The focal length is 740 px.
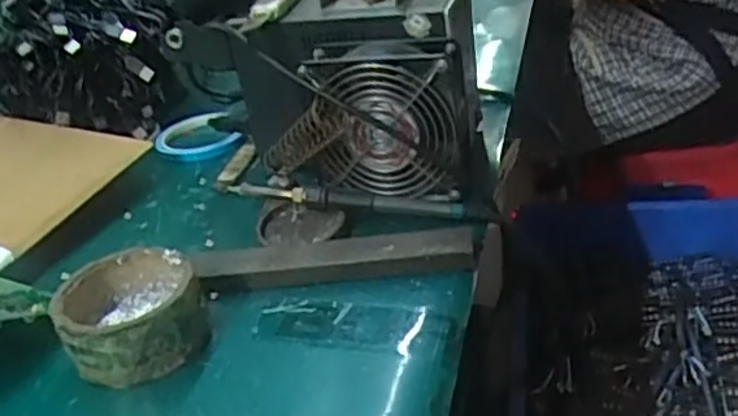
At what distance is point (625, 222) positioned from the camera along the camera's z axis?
3.539 feet

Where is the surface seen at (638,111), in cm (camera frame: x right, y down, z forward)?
(37.5, -13.5, 103.6)

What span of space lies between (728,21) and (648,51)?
109mm

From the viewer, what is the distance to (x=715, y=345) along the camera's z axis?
0.88m

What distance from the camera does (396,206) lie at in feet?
1.84

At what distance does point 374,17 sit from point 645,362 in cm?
56.1

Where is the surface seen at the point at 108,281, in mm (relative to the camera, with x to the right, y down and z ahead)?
(-176, 50, 503)

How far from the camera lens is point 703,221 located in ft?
3.44

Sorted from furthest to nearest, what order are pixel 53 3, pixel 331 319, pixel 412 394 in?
pixel 53 3 → pixel 331 319 → pixel 412 394

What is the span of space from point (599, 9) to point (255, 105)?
0.60 m

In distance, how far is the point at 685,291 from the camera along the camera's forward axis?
3.196 feet

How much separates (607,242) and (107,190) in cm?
72.2

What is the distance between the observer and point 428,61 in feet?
1.76

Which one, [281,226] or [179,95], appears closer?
[281,226]

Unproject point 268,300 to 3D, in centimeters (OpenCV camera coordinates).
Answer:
(-6.8, 6.3, 50.6)

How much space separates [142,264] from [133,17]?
31.0 centimetres

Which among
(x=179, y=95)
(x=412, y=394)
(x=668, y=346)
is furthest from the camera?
(x=668, y=346)

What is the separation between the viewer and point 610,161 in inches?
43.26

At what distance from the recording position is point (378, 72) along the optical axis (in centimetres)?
54.1

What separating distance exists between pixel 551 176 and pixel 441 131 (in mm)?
606

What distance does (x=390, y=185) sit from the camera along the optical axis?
0.58 meters

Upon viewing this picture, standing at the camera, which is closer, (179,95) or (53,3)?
(53,3)

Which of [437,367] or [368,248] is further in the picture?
[368,248]
